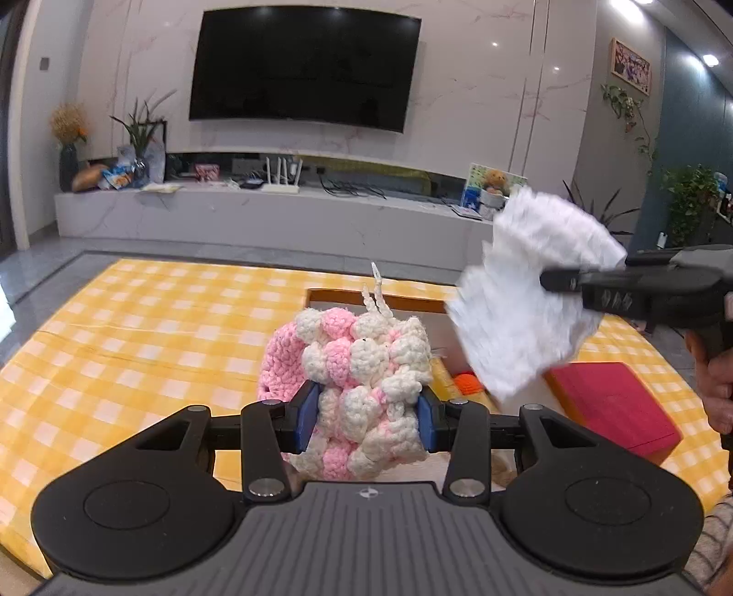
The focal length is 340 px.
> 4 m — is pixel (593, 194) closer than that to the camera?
yes
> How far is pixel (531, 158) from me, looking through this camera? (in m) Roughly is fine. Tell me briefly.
Estimated at 1.7 m.
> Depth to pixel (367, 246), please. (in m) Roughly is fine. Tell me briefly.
1.7 m or so.
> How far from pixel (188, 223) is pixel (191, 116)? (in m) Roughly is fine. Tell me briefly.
roughly 0.6 m
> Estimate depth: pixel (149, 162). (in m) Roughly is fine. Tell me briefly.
1.6 m, roughly.
